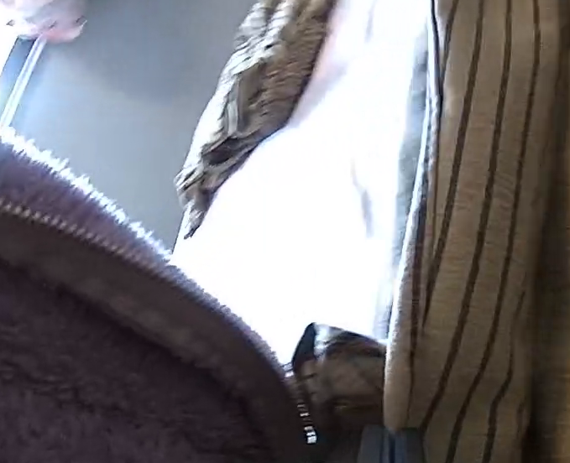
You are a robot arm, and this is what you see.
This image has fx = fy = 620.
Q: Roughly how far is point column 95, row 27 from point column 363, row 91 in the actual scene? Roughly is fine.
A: Roughly 1473 millimetres
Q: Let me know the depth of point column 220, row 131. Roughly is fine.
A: Roughly 672 millimetres
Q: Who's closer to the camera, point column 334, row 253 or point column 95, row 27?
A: Point column 334, row 253
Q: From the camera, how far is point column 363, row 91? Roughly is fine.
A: Roughly 427 millimetres
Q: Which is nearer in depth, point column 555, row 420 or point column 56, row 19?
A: Point column 555, row 420
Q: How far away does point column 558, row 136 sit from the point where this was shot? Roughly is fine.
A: Roughly 214 millimetres
